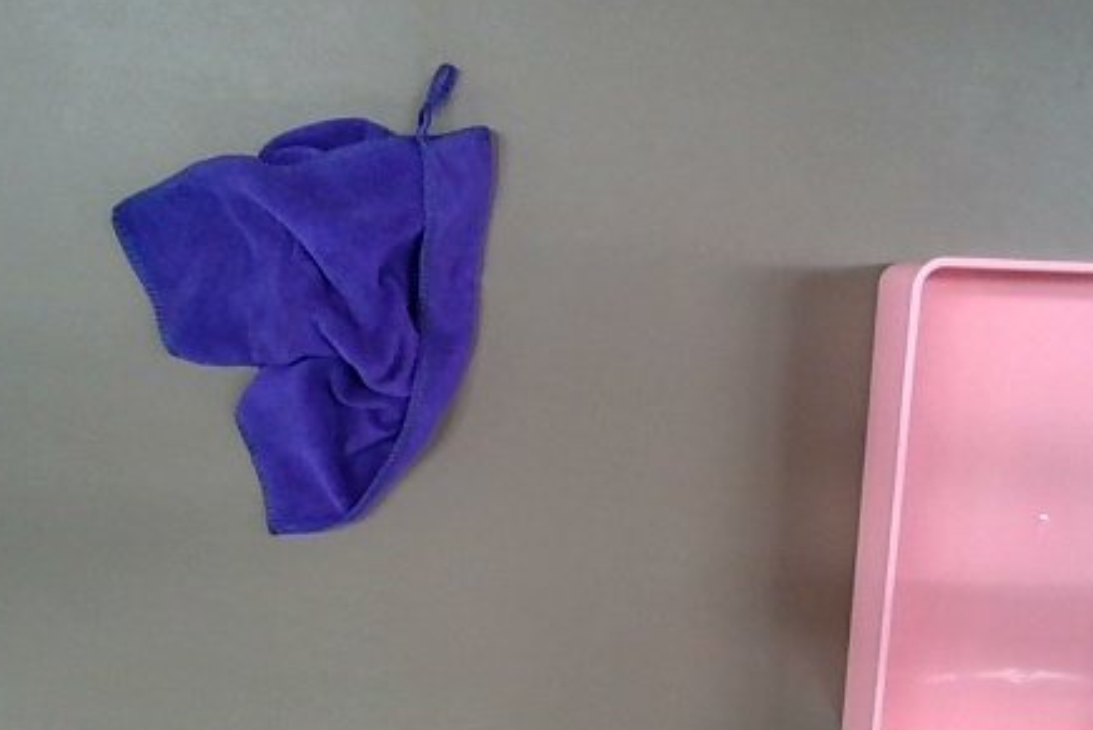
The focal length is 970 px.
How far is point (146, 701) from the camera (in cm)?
60.8
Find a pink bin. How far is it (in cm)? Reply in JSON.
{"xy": [888, 518], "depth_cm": 51.2}
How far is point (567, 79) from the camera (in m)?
0.516
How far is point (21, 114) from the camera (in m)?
0.513
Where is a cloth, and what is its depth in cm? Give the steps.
Position in the image: (324, 317)
Edges: (280, 133), (420, 452)
Apparent size = sqrt((420 - 280)^2 + (452 - 133)^2) = 348 px
Physical size: about 18.7 cm
Distance = focal length * physical size / apparent size = 970 * 18.7 / 348 = 52.1 cm
